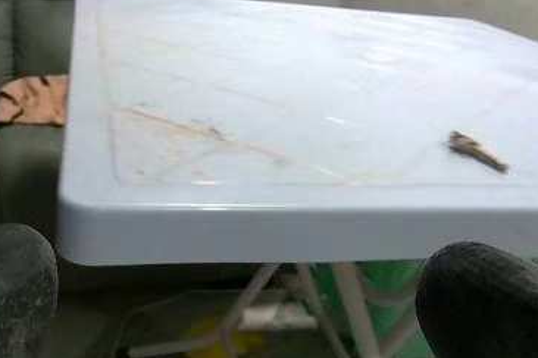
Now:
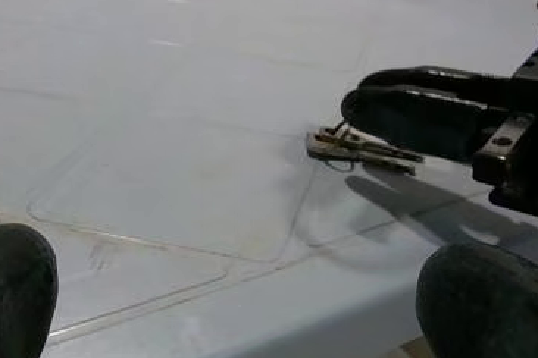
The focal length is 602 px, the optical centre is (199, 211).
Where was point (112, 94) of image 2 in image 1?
[302, 104]
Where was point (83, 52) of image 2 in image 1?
[289, 82]
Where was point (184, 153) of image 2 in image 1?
[339, 136]
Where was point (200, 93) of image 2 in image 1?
[359, 112]
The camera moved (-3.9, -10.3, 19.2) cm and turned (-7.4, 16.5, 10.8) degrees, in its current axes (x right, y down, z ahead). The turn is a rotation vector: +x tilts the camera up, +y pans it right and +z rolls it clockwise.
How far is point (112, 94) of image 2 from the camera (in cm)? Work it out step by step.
Same point in image 1: (302, 104)
Lens distortion: small
Corrected for the turn = (302, 104) rotated by (7.4, -16.5, -10.8) degrees = (98, 20)
Shift in y = 20 - 94 = -74 px
Pixels from centre = 20 - 211 = -191 px
Depth = (focal length · move down - pixels from centre · move ahead) / shift = (602 · (-10.3) - (-191) · 19.2) / (-74) = (-6200.6 - (-3667.2)) / (-74) = -2533.4 / (-74) = 34.2 cm
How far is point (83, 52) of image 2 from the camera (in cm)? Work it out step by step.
Same point in image 1: (289, 82)
Lens distortion: small
Corrected for the turn = (289, 82) rotated by (7.4, -16.5, -10.8) degrees = (81, -2)
Shift in y = -2 - 52 = -54 px
Pixels from centre = -2 - 211 = -213 px
Depth = (focal length · move down - pixels from centre · move ahead) / shift = (602 · (-10.3) - (-213) · 19.2) / (-54) = (-6200.6 - (-4089.6)) / (-54) = -2111 / (-54) = 39.1 cm
